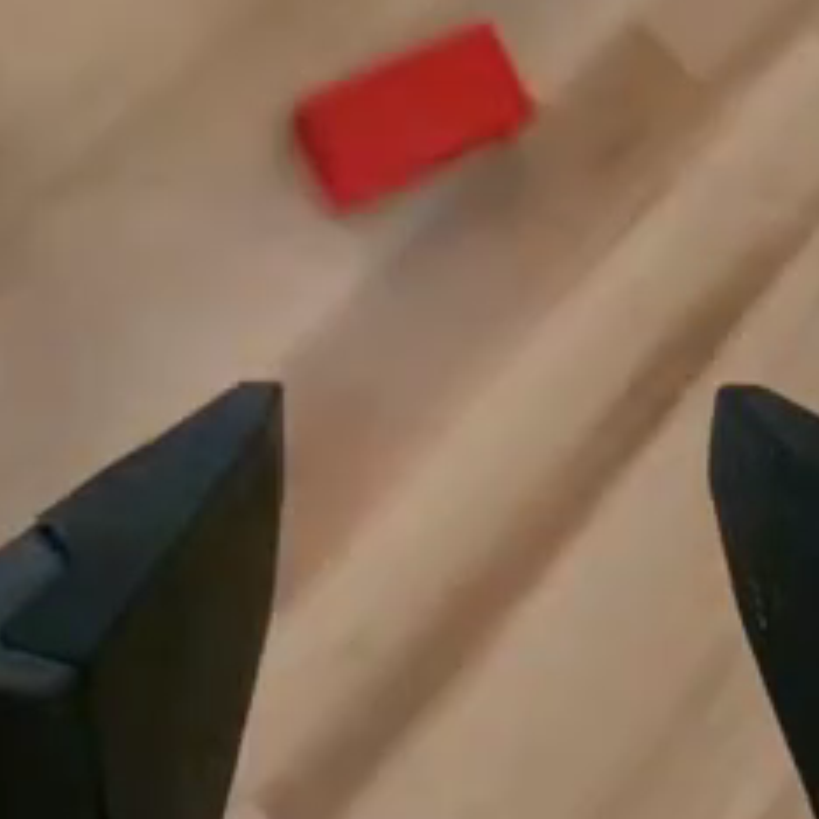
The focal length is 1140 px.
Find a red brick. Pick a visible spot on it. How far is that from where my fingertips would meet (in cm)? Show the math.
Where the fingertips would meet: at (519, 444), depth: about 11.0 cm
Red brick: at (414, 120), depth: about 29.7 cm
Forward = object depth - fingertip depth = 29.7 - 11.0 = 18.7 cm
Right of the fingertips: about -1.0 cm
Down from the fingertips: about -5.2 cm
Distance = sqrt(forward^2 + right^2 + down^2) = sqrt(18.7^2 + (-1.0)^2 + (-5.2)^2) = 19.4 cm
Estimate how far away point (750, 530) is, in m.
0.098
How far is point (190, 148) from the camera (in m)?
0.290
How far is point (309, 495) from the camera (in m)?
0.281
